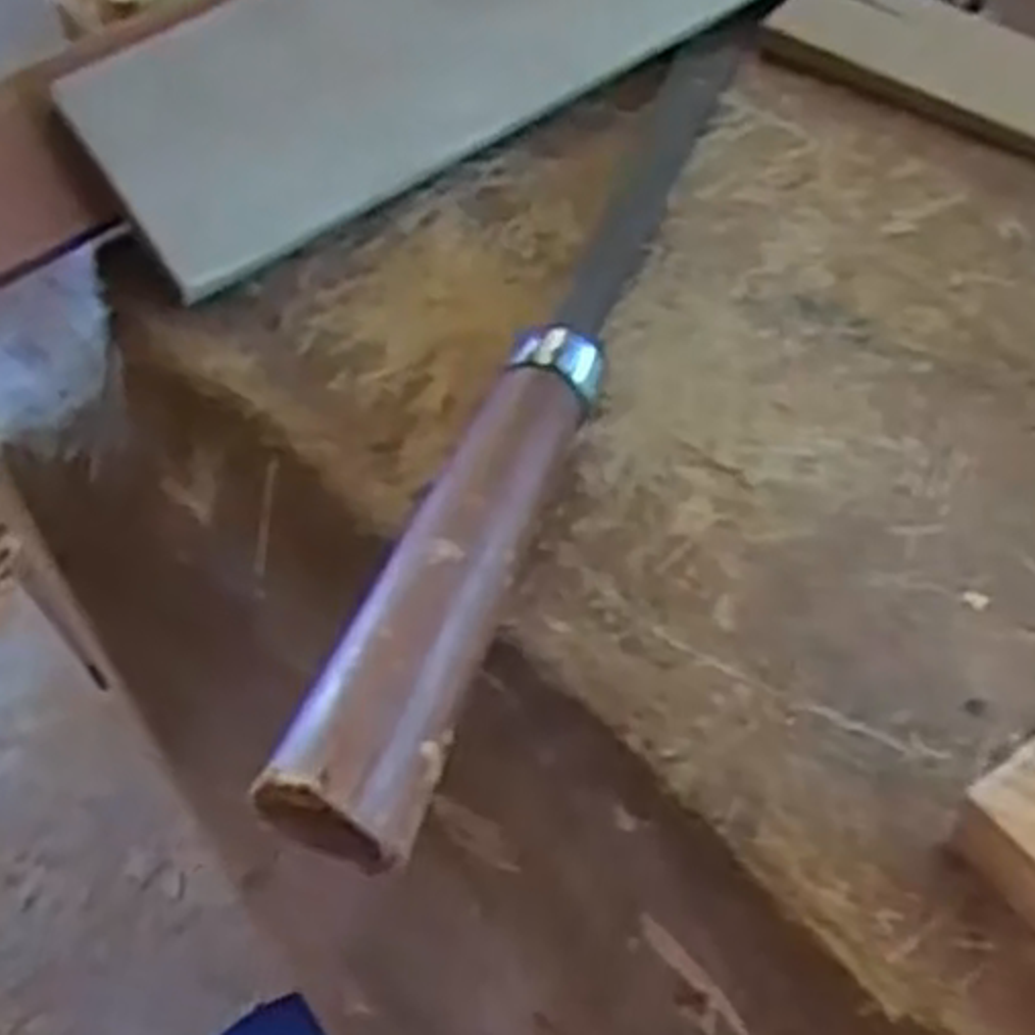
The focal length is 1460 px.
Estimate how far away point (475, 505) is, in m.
0.376
